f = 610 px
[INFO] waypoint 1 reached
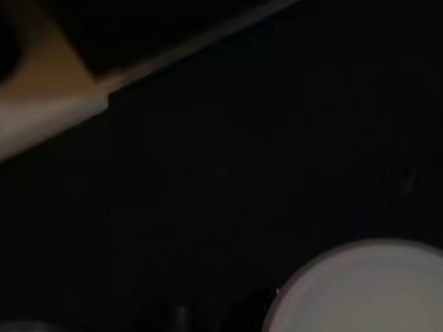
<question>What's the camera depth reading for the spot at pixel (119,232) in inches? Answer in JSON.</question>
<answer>{"answer_in": 26.6}</answer>
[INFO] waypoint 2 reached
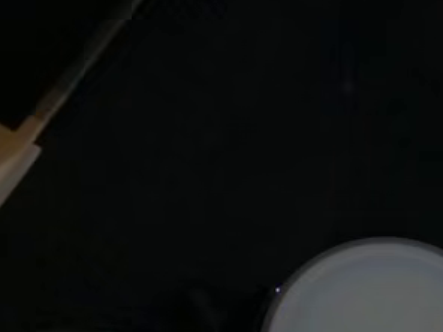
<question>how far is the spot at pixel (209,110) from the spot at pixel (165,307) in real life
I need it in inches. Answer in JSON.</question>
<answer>{"answer_in": 8.7}</answer>
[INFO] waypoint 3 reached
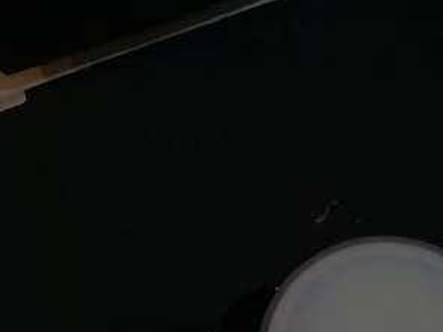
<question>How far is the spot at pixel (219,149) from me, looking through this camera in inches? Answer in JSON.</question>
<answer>{"answer_in": 26.6}</answer>
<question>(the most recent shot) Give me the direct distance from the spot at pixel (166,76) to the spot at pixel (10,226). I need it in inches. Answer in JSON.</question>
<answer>{"answer_in": 9.0}</answer>
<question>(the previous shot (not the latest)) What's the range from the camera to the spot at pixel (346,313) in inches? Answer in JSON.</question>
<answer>{"answer_in": 3.1}</answer>
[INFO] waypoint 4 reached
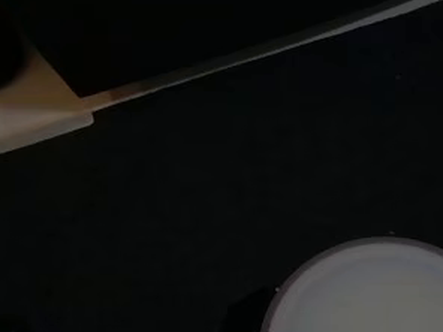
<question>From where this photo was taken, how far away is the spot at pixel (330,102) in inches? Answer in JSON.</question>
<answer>{"answer_in": 27.2}</answer>
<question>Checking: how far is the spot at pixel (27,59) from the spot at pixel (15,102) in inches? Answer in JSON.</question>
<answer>{"answer_in": 2.1}</answer>
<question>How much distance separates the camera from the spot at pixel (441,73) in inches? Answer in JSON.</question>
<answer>{"answer_in": 26.9}</answer>
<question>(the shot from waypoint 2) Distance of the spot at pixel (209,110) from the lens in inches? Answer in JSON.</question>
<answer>{"answer_in": 27.3}</answer>
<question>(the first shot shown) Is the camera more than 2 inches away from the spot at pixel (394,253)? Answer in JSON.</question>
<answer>{"answer": true}</answer>
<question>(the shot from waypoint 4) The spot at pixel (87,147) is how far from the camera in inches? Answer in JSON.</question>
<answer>{"answer_in": 27.9}</answer>
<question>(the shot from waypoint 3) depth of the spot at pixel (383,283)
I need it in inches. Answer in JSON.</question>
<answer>{"answer_in": 3.1}</answer>
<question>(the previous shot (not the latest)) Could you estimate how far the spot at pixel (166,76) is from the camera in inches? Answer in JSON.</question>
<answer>{"answer_in": 27.5}</answer>
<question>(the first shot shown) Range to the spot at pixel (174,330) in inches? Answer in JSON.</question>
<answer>{"answer_in": 25.7}</answer>
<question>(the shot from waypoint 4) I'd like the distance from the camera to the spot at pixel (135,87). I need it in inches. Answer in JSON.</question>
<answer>{"answer_in": 28.4}</answer>
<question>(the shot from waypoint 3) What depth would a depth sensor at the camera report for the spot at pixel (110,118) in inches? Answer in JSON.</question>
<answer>{"answer_in": 27.4}</answer>
